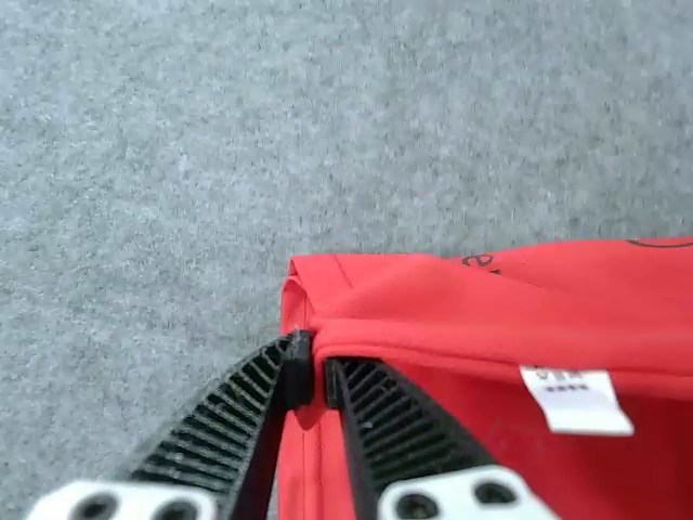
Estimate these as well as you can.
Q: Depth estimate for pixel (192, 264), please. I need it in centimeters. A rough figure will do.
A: 23
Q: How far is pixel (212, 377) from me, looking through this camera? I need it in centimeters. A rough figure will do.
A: 22
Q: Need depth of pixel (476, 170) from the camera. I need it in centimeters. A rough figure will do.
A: 23
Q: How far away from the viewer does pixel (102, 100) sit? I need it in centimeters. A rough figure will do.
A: 26
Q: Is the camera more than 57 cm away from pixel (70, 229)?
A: nope
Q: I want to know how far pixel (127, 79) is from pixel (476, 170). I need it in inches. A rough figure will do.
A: 7
